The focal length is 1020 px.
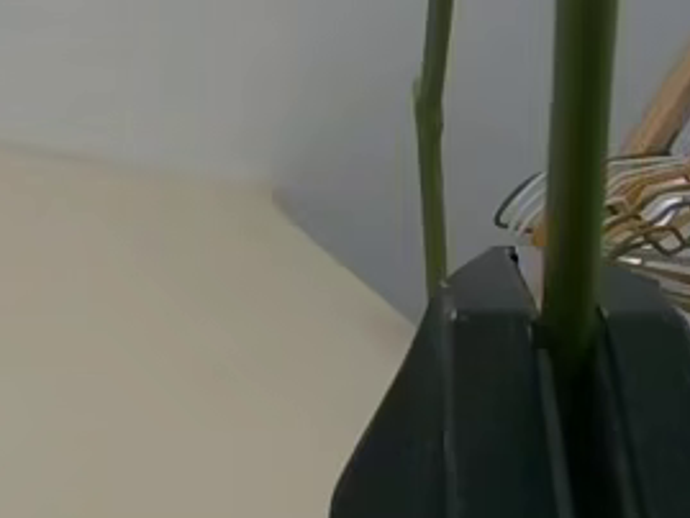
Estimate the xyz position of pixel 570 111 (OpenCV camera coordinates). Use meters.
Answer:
(0.016, -0.011, 0.071)

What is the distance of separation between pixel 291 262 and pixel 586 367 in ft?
2.43

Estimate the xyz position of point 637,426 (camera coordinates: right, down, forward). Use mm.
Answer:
(19, 11, 66)

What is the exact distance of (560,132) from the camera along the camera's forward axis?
0.07 meters

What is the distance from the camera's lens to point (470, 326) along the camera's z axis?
0.246ft

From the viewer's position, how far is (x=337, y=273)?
33.57 inches

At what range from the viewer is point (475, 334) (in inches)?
2.91

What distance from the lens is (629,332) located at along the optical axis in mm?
74

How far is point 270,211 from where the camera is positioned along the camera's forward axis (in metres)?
0.91

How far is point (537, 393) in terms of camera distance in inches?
2.72

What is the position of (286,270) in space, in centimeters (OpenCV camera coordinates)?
(-4.5, 0.9, 79.4)

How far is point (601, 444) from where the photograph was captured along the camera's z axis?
0.223ft

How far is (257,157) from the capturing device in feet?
2.91
